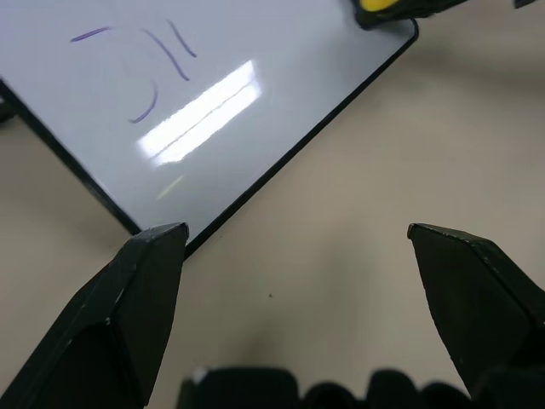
**Question:** How far back from the lens is pixel 143,93?
**Answer:** About 0.169 metres

**Question:** What is the depth value of pixel 290,285?
**Answer:** About 0.160 metres

**Question:** Distance between pixel 289,156 and pixel 143,93 please
**Answer:** About 0.087 metres

**Question:** Between pixel 173,206 and pixel 289,156, which is at greater depth?
**Answer:** Pixel 289,156

**Question:** How much is the distance from pixel 290,285 to pixel 173,206?
**Answer:** About 0.070 metres

**Question:** From the camera, how far is pixel 106,40?
**Answer:** About 0.164 metres

**Question:** How far is pixel 278,329 from me, looking through this camera?
**Answer:** About 0.146 metres

